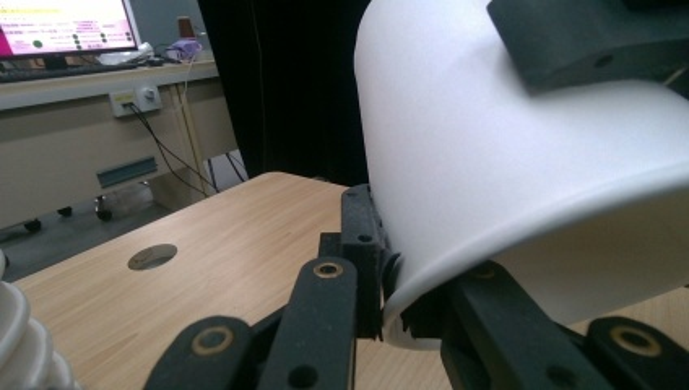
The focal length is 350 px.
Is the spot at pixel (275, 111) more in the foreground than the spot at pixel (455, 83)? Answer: Nope.
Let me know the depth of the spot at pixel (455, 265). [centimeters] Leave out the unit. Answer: 6.5
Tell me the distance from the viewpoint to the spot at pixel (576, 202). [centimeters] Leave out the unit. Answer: 5.3
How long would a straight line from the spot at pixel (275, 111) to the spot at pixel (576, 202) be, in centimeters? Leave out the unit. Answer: 135.6
